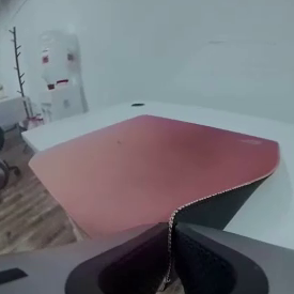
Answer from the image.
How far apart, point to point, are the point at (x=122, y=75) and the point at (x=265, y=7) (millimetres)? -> 905 millimetres
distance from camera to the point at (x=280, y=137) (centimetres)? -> 35.8 centimetres
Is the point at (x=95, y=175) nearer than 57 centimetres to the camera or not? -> yes
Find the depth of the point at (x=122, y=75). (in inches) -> 41.4 inches
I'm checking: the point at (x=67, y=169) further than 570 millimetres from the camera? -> no
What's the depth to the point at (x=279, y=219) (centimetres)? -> 14.9 centimetres
